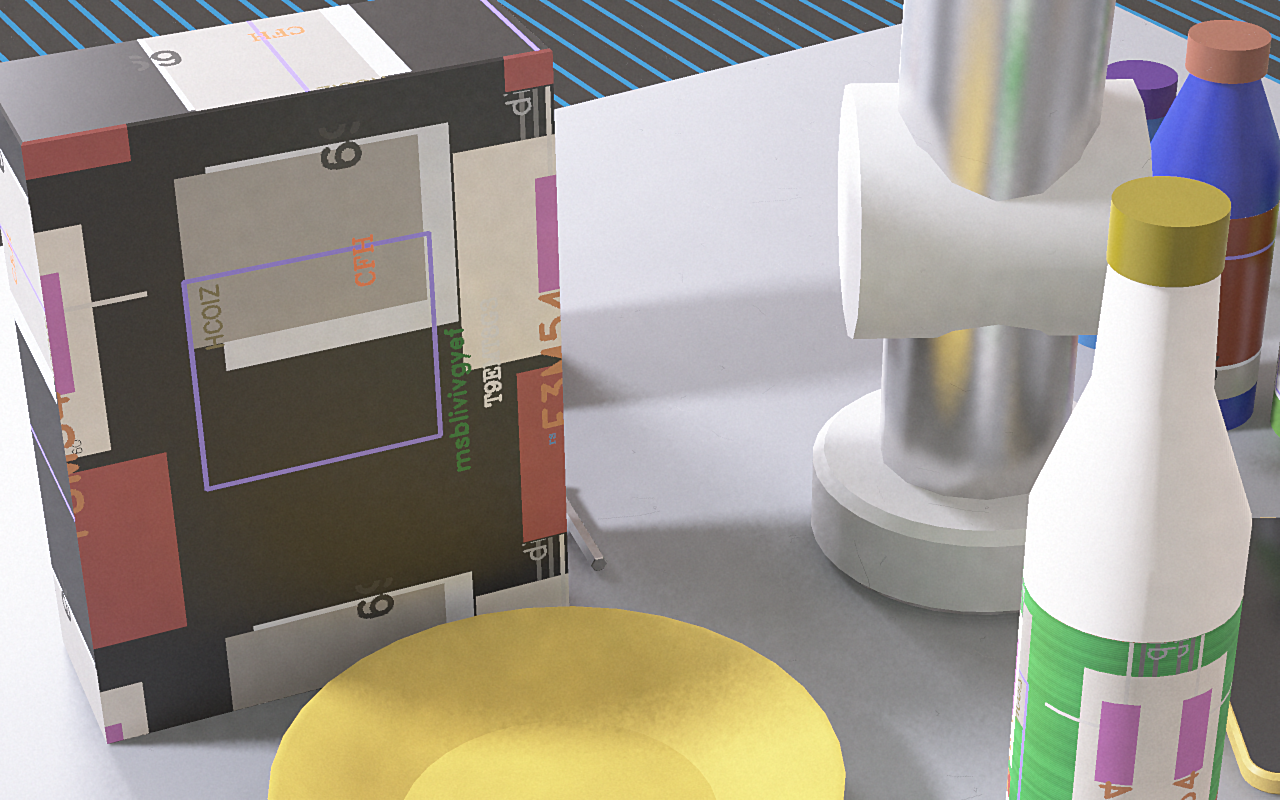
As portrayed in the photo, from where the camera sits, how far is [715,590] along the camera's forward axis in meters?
0.91

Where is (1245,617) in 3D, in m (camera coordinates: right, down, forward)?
(0.207, 0.075, 0.881)

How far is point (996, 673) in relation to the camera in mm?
869

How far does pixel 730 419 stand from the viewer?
101.7 cm

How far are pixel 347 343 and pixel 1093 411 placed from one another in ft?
0.81

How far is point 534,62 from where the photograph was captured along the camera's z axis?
31.04 inches

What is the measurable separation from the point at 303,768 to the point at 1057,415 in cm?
28.9

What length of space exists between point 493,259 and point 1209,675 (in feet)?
0.86

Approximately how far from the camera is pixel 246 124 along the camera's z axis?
0.76 meters

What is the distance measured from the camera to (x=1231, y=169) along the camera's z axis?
3.111 ft

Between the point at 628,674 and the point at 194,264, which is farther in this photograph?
the point at 628,674

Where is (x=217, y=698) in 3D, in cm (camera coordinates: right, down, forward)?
(-13.9, 9.9, 84.9)

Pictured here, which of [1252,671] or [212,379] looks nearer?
[212,379]

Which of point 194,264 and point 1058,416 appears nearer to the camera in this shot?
point 194,264

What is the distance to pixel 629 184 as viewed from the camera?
120.6cm

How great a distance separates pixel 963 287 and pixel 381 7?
0.21 m

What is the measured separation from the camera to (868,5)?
11.962 feet
